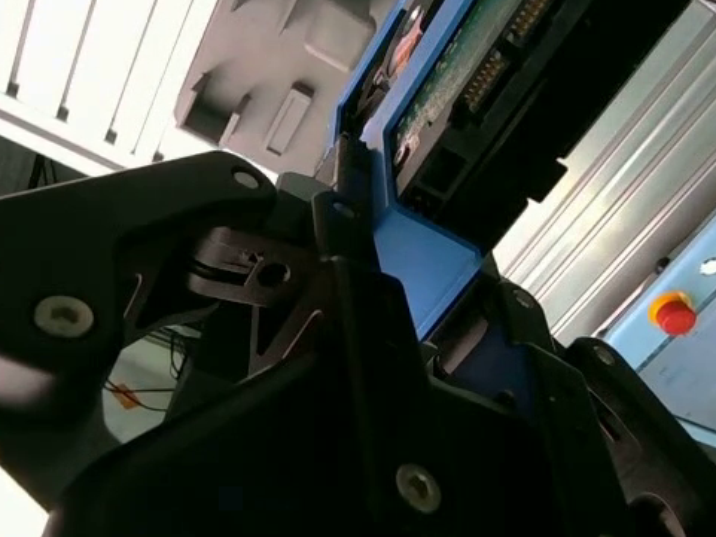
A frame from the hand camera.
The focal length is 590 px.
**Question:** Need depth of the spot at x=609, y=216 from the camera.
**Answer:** Approx. 50.3 cm.

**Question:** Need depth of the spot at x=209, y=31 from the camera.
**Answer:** Approx. 41.7 cm.

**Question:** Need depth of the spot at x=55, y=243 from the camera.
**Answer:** Approx. 7.7 cm.

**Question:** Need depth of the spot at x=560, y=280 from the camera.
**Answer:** Approx. 54.0 cm.

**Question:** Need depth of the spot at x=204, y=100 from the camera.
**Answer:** Approx. 44.5 cm.

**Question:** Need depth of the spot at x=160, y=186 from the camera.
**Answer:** Approx. 9.6 cm.

